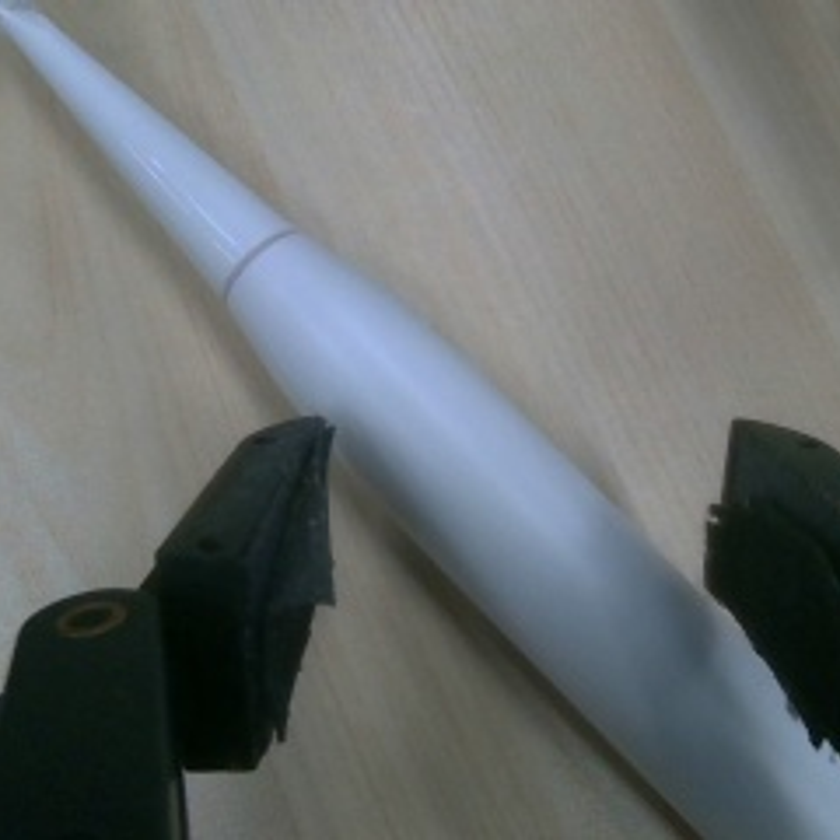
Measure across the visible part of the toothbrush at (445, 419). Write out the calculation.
True size ≈ 2.3 cm
Endpoints: (375, 489), (485, 381)
Apparent size = sqrt((485 - 375)^2 + (489 - 381)^2) = 154 px
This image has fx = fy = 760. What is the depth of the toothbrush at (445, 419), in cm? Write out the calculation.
Depth = focal length * true size / apparent size = 760 * 2.3 / 154 = 11.4 cm
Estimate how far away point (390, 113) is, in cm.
13.7
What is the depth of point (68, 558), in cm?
12.1
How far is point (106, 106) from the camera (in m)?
0.12
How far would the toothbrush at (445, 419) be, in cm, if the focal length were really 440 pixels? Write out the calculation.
Depth = focal length * true size / apparent size = 440 * 2.3 / 154 = 6.6 cm
